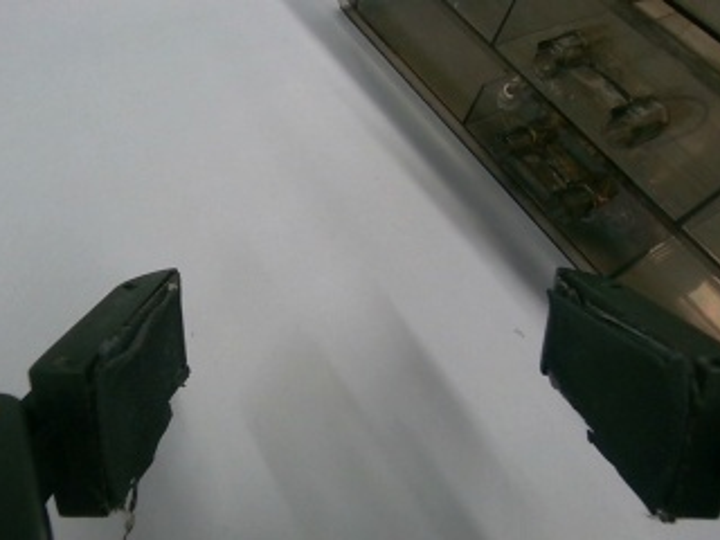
### At what distance from the camera does the spot at pixel (x=399, y=399) appear?
5.2 inches

### At what distance from the camera does the spot at pixel (x=633, y=345) appear?
2.8 inches

### At what distance from the camera does the spot at pixel (x=511, y=453) appear?
5.1 inches

### At what distance from the camera does the spot at pixel (x=331, y=370) appear?
5.2 inches

